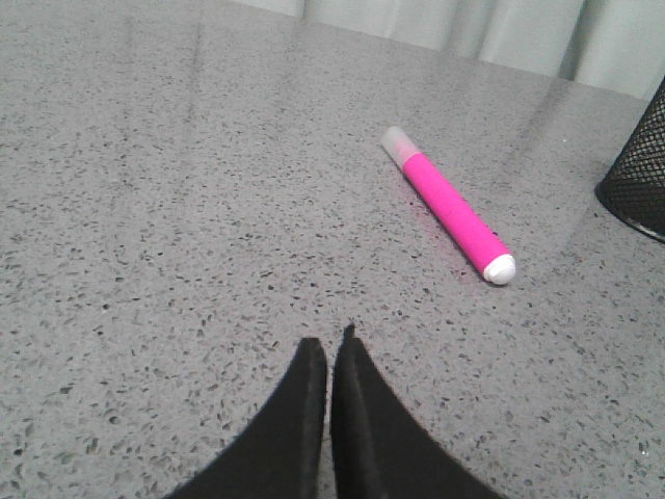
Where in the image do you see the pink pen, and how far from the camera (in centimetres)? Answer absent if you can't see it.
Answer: (448, 205), 26.0 centimetres
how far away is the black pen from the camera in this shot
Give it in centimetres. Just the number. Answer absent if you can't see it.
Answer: absent
